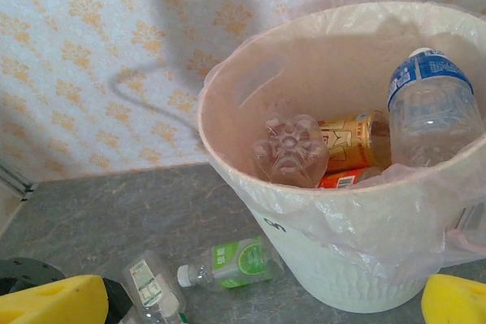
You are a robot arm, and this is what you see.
Would the green-labelled bottle @ x=232, y=262 lead if the blue label @ x=430, y=67 and the green-labelled bottle @ x=232, y=262 got reeled in toward the camera together?
A: no B: yes
Answer:
A
Would pushing the blue label @ x=430, y=67 to the right, as seen from the camera, move it toward the green-labelled bottle @ x=232, y=262?
A: yes B: no
Answer:
B
Would a stick that only spans the distance from the camera to the blue label @ x=430, y=67 be long enough to touch the green-labelled bottle @ x=232, y=262 from the camera?
A: yes B: no
Answer:
B
Does a band rising from the image's bottom edge touch the green-labelled bottle @ x=232, y=262 before it touches the blue label @ x=430, y=67?
A: no B: yes
Answer:
B
If the hand sits mid-frame, which side of it, right or left, has more room to spare because of the white bin @ x=357, y=247?
A: left B: right
Answer:
A
A hand sweeping in sideways from the left side of the frame would come level with which one first, the green-labelled bottle @ x=232, y=262 or the blue label @ x=430, y=67?
A: the blue label B: the green-labelled bottle
Answer:
B
